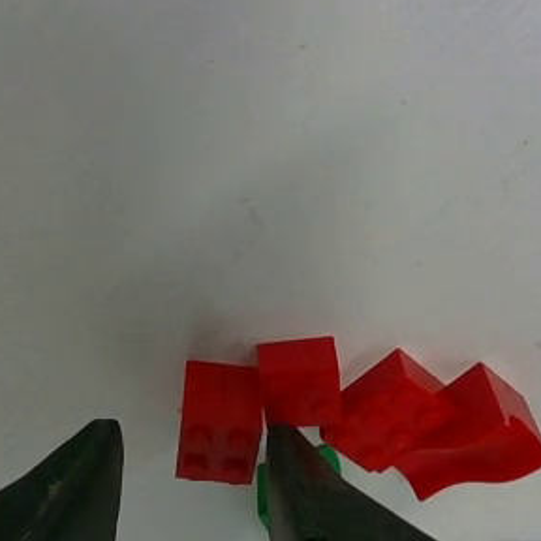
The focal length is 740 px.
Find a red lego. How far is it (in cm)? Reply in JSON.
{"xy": [299, 369], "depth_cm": 15.0}
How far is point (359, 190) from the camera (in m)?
0.133
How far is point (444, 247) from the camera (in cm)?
14.0
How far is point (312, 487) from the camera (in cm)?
10.4
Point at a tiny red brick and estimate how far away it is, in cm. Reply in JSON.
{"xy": [395, 406], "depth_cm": 15.1}
